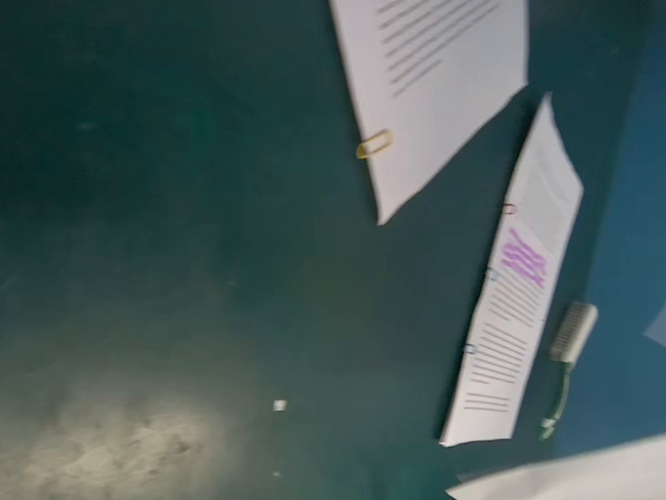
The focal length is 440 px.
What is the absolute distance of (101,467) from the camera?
155 millimetres

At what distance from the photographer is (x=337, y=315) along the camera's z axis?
0.25 meters

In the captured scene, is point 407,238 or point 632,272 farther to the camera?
point 632,272

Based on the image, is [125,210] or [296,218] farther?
[296,218]

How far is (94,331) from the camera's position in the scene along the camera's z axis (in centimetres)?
14.8

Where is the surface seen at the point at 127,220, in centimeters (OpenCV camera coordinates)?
(-7.4, -0.9, 15.3)

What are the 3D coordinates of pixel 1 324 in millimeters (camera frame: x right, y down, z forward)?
(-103, 22, 127)

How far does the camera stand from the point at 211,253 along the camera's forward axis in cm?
18.1

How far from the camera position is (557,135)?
0.46 metres

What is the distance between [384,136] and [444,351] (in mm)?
181

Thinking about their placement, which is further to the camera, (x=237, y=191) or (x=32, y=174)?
(x=237, y=191)

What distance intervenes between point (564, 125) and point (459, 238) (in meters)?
0.21

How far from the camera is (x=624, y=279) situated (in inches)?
26.78

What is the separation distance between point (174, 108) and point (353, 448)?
0.724 feet

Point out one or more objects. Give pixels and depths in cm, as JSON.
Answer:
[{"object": "yellow paperclip", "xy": [374, 145], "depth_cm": 24.8}]

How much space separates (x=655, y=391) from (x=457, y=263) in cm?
51.8

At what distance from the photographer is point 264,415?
21.5 centimetres

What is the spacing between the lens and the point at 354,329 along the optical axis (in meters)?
0.26
